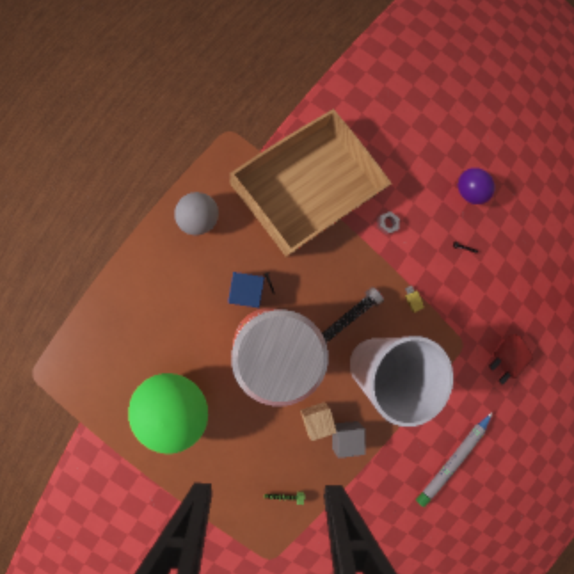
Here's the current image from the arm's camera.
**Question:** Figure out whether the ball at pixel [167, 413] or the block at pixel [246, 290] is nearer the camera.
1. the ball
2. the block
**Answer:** 1.

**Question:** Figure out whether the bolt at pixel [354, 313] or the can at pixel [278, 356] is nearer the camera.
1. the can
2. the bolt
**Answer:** 1.

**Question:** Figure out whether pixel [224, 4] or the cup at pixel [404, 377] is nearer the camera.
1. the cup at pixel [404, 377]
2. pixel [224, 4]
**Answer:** 1.

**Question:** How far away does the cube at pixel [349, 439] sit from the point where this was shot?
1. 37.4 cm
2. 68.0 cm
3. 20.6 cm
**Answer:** 1.

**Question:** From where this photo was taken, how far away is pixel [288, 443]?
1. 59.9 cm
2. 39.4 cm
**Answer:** 2.

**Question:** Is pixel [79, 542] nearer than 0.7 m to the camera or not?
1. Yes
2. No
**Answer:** 1.

